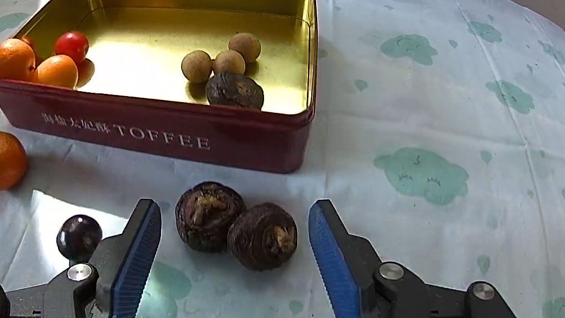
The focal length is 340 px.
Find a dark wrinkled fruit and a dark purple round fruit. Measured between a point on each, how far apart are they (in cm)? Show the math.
Dark wrinkled fruit: at (207, 209), depth: about 15.8 cm
Dark purple round fruit: at (80, 233), depth: about 15.4 cm
Offset across the image: about 6.9 cm
Depth offset = 15.8 - 15.4 = 0.4 cm
Distance = sqrt(offset across the image^2 + depth offset^2) = sqrt(6.9^2 + 0.4^2) = 6.9 cm
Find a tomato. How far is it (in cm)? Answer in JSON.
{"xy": [71, 45], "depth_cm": 25.6}
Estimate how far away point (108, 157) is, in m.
0.21
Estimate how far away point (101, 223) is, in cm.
17.8
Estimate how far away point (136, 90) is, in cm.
25.1
